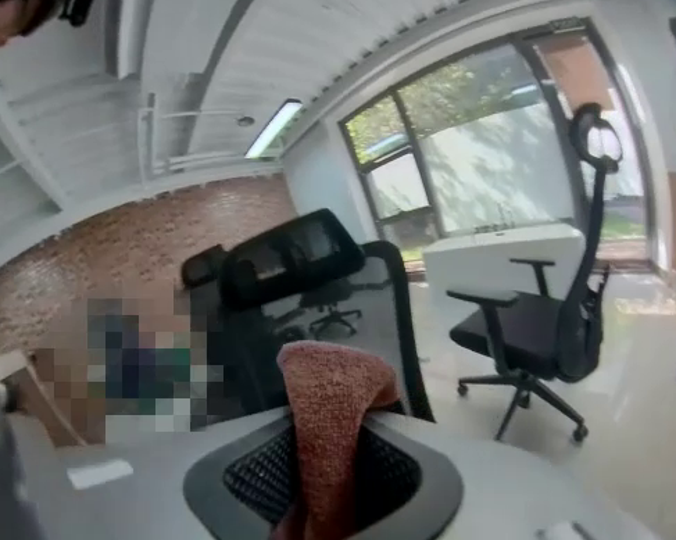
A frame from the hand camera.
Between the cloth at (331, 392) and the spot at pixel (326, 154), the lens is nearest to the cloth at (331, 392).
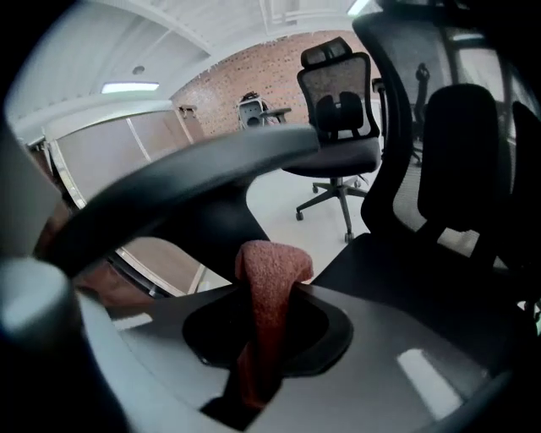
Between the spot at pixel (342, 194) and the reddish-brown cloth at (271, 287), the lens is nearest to the reddish-brown cloth at (271, 287).
